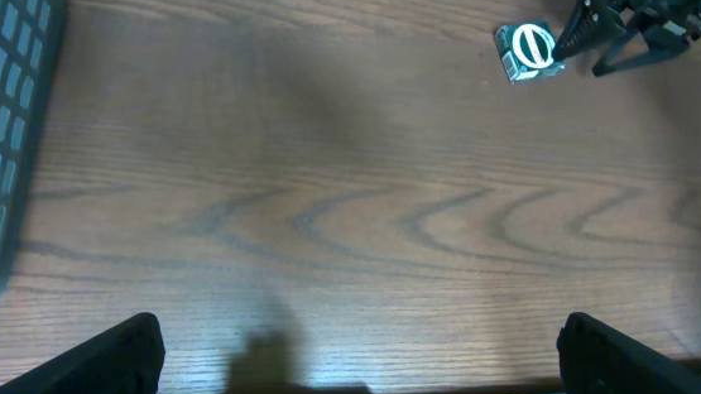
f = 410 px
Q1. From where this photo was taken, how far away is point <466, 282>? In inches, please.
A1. about 16.7 in

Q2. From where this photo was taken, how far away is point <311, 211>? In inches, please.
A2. about 16.1 in

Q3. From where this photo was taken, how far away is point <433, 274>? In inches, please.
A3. about 16.5 in

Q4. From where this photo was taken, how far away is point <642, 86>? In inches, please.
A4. about 20.3 in

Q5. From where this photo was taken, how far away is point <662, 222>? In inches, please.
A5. about 19.0 in

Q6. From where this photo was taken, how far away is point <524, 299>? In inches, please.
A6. about 17.0 in

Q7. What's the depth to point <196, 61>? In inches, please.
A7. about 16.4 in

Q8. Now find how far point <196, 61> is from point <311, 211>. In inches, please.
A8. about 7.6 in

